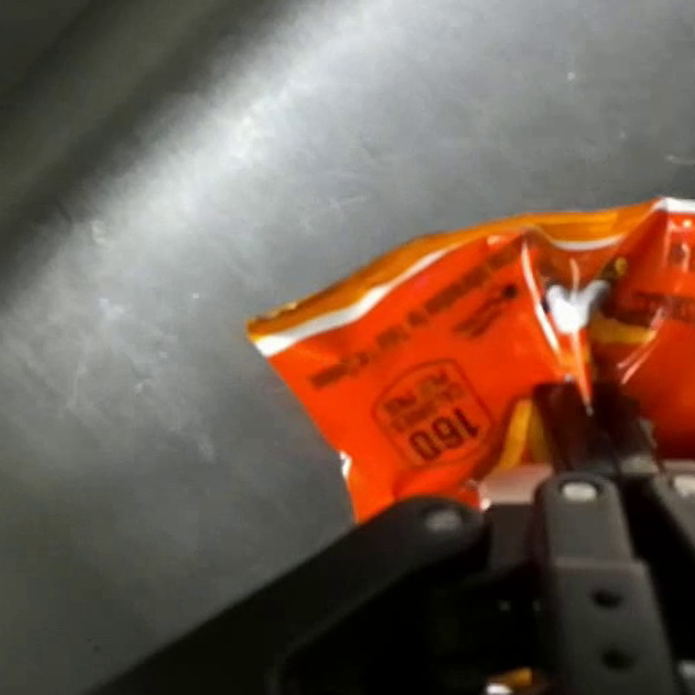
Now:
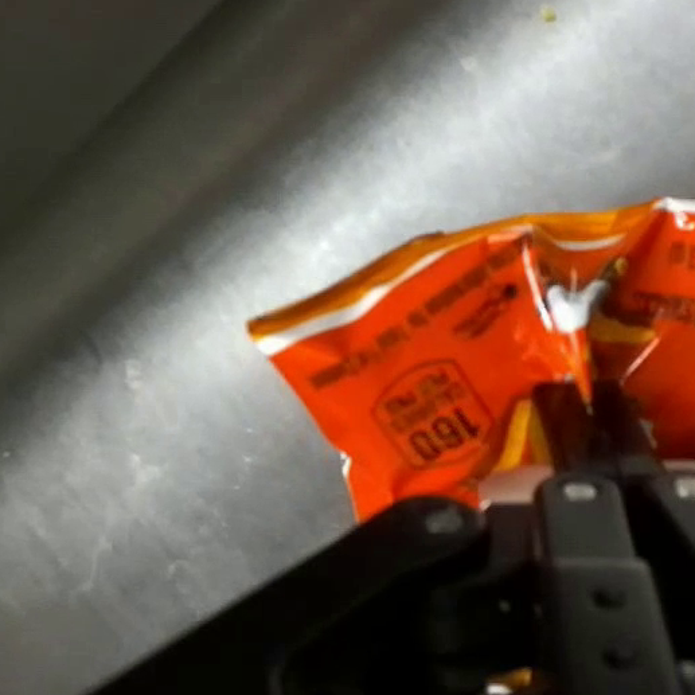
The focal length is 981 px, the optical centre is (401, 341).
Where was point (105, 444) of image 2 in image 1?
[79, 290]
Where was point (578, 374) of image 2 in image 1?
moved
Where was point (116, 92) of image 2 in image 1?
[78, 2]
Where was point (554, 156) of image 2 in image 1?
[421, 46]
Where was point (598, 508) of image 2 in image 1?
on the gripper
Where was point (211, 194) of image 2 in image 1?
[154, 82]
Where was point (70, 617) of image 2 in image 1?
[59, 429]
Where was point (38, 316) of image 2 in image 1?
[17, 186]
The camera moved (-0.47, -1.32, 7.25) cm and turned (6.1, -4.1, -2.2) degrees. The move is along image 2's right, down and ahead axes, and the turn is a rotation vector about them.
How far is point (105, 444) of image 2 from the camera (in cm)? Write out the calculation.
Same point in image 1: (79, 290)
Lens distortion: small
Without the rotation = (79, 290) rotated by (-6.1, 4.1, 2.2) degrees = (155, 384)
Disparity in y = 384 - 444 = -60 px
Pixels from centre = 384 - 341 = 43 px
Depth = (focal length * move down - pixels from centre * move ahead) / disparity = (981 * (-1.32) - 43 * 7.25) / (-60) = (-1294.92 - 311.75) / (-60) = -1606.67 / (-60) = 26.8 cm
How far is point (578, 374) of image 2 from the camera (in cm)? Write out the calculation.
Same point in image 1: it moved, so can't triangulate
Depth by eye ≈ 15.8 cm
